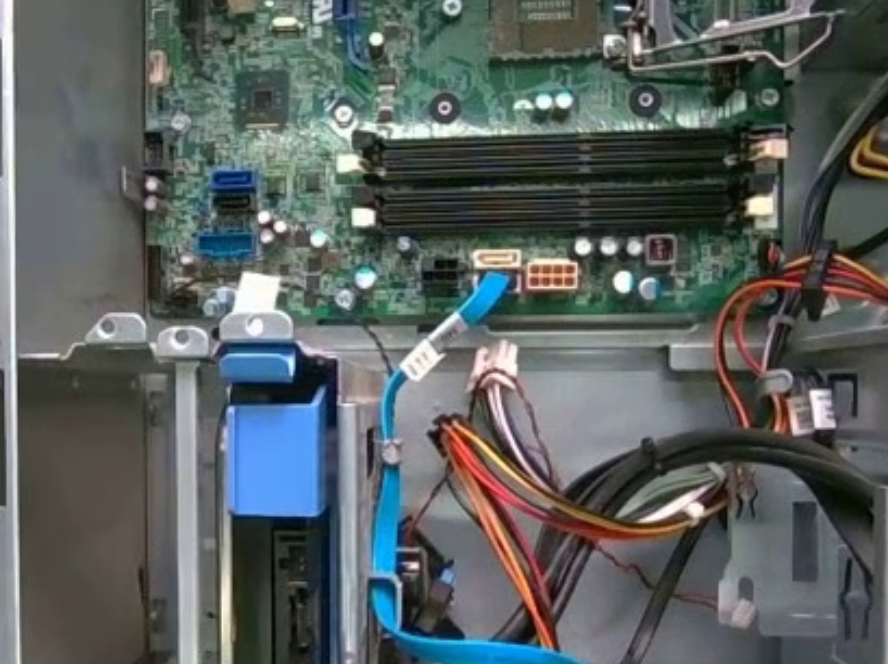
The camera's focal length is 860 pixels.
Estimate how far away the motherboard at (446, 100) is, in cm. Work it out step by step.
True size ≈ 24.3 cm
Edges: (148, 100), (787, 100)
Size in the image = 787 - 148 = 639 px
Depth = focal length · true size / size in the image = 860 · 24.3 / 639 = 32.7 cm
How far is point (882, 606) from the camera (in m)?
0.180
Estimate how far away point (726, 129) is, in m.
0.312
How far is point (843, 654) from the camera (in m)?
0.276
